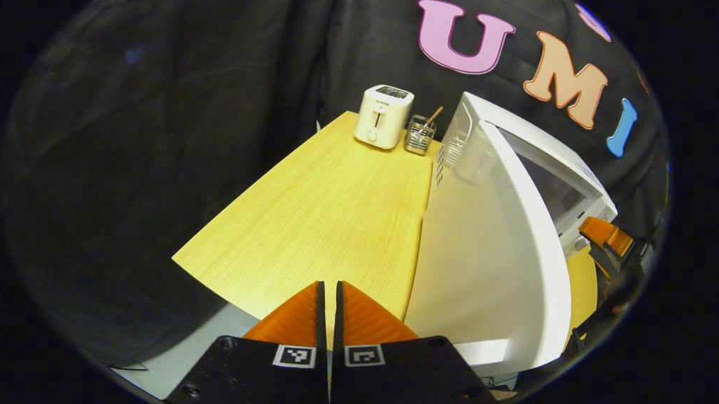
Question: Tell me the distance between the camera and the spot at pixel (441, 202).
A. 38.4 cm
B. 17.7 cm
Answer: A

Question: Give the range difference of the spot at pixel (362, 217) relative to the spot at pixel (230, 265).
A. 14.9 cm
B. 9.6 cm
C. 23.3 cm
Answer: A

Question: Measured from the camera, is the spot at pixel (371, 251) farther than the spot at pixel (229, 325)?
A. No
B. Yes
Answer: A

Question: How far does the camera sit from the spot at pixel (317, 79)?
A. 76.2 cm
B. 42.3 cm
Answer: A

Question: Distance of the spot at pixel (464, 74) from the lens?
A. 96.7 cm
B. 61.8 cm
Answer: B

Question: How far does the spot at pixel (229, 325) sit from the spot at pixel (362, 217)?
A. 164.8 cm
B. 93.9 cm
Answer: B

